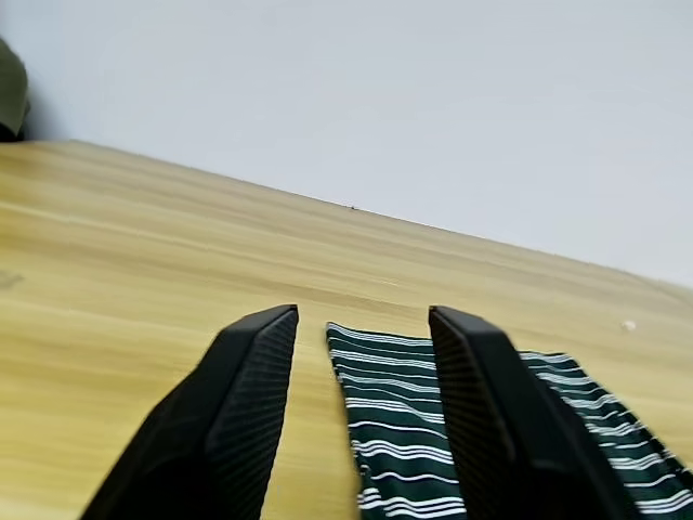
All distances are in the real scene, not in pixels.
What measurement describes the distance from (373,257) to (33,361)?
40.7 centimetres

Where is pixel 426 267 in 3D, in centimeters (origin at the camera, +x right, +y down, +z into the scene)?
(12.4, -2.4, 55.1)

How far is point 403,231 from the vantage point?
715 mm

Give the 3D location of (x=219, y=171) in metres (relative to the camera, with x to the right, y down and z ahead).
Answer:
(-0.299, -0.245, 0.736)

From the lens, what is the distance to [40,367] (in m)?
0.205

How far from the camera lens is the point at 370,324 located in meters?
0.344

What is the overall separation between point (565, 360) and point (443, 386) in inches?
14.96

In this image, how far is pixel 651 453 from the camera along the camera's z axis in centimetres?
27.1

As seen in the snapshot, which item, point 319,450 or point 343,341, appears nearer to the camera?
point 319,450

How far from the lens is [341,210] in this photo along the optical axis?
0.739m

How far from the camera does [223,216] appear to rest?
1.719 feet

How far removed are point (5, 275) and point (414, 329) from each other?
0.371 metres

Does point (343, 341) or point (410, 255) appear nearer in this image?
point (343, 341)

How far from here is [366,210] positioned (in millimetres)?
784

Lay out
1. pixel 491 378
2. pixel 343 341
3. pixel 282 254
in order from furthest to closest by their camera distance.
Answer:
1. pixel 282 254
2. pixel 343 341
3. pixel 491 378

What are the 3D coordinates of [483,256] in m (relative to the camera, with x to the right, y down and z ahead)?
(0.278, -0.053, 0.696)

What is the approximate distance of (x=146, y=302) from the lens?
0.288m

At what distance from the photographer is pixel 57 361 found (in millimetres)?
212

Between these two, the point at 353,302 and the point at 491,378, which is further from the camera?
the point at 353,302

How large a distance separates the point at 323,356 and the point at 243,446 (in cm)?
22.4

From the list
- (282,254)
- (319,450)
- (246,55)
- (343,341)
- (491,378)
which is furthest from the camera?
(246,55)

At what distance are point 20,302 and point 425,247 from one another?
571 millimetres

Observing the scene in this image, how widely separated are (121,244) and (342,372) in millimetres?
292
